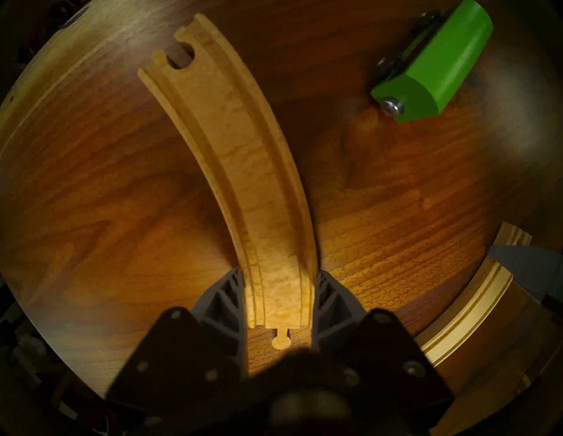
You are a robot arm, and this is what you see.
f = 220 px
Nearer to camera: the spot at 451,354, or the spot at 365,360?
A. the spot at 451,354
B. the spot at 365,360
B
depth of the spot at 140,157
A. 5 cm
B. 10 cm
C. 19 cm
B
The spot at 463,66 to the spot at 333,266, how far?
A. 11 cm
B. 6 cm
A
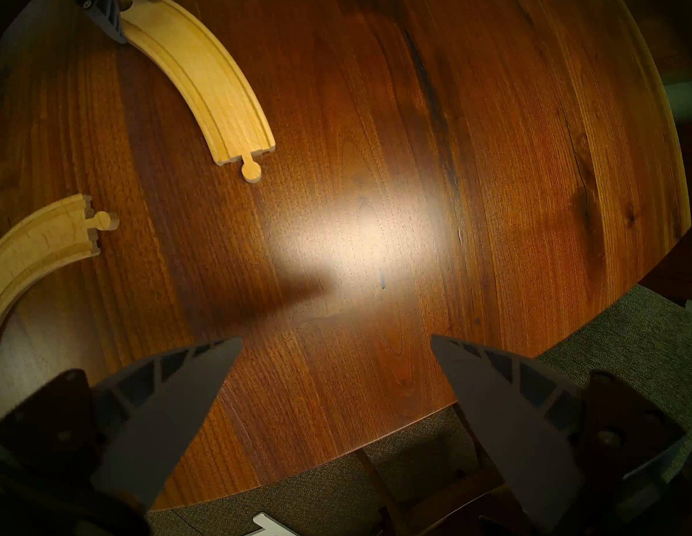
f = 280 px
Nearer to camera: the spot at 427,188, or the spot at 247,267?
A. the spot at 427,188
B. the spot at 247,267
B
depth of the spot at 175,213
A. 10 cm
B. 17 cm
B
The spot at 247,267 to the spot at 397,6, how far?
A. 8 cm
B. 24 cm
C. 14 cm
D. 4 cm
B
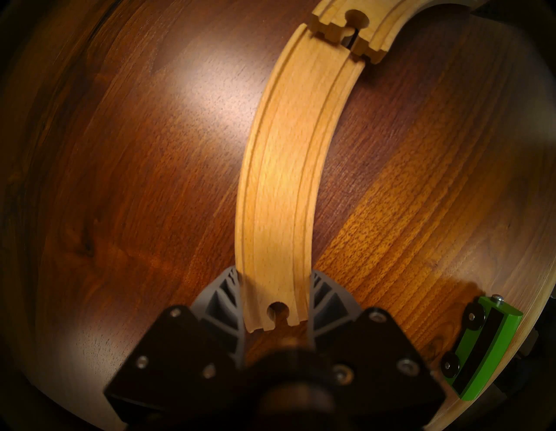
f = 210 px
depth of the spot at 119,240
A. 12 cm
B. 18 cm
C. 41 cm
D. 27 cm
A
The spot at 405,186 to the spot at 253,232, how far?
A. 6 cm
B. 9 cm
B
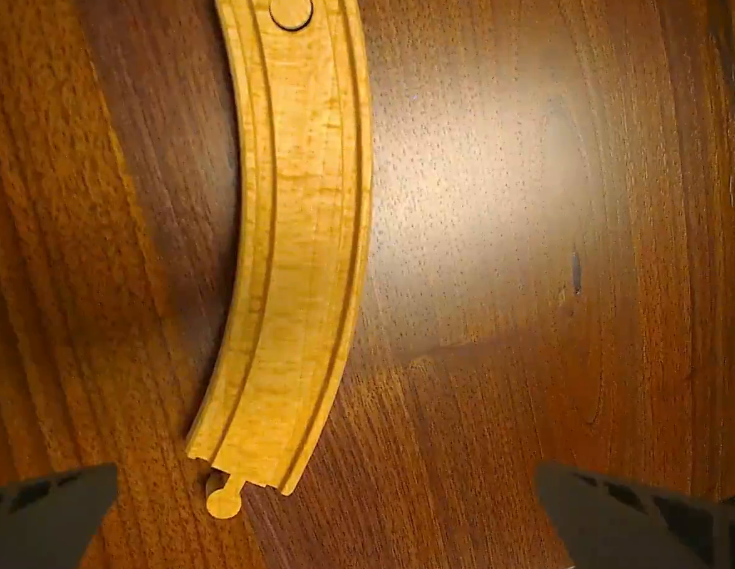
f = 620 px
depth of the spot at 269,86
A. 10 cm
B. 17 cm
C. 6 cm
D. 3 cm
B
The spot at 440,348 to the spot at 451,59, how far?
A. 6 cm
B. 10 cm
B
